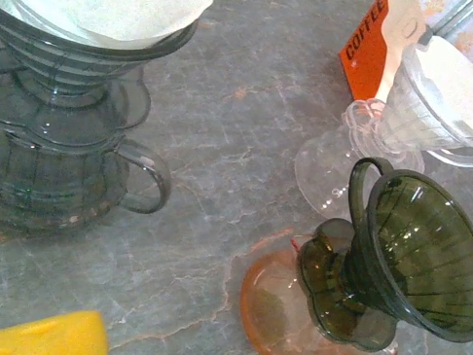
Is it a move to the right to line the TCP up with the orange saucer at (273,313)? No.
Along the line the hand is pointing, how far ahead of the fingertips does the orange saucer at (273,313) lie? In cm, please. 17.8 centimeters.
